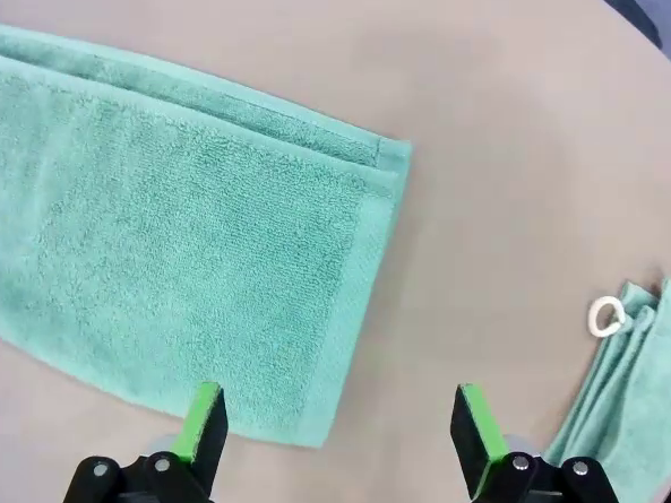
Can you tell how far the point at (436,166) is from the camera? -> about 21.4 centimetres
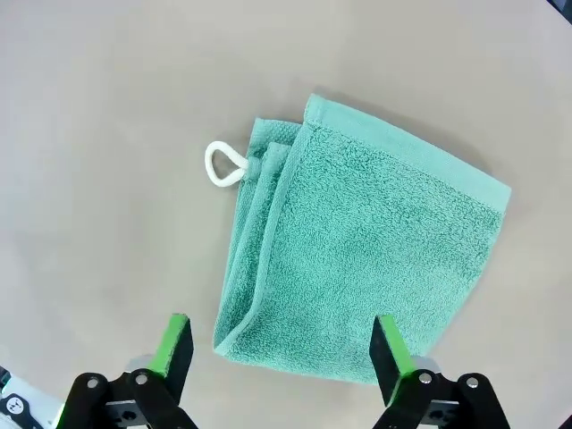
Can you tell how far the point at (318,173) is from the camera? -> about 18.3 centimetres
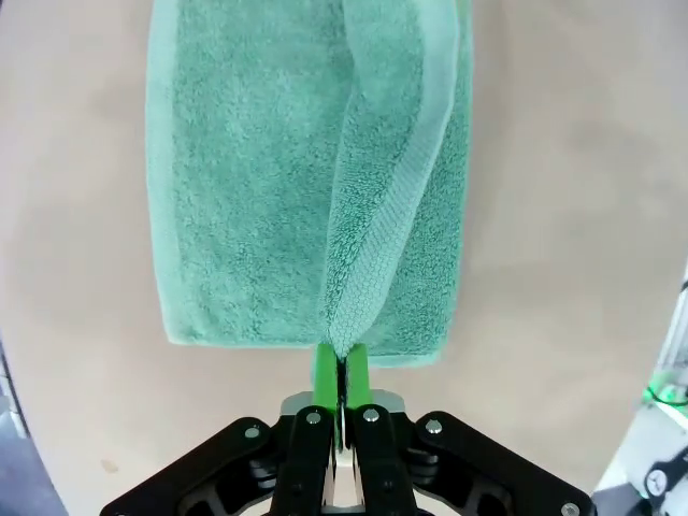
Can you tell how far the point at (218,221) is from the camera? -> about 22.7 centimetres
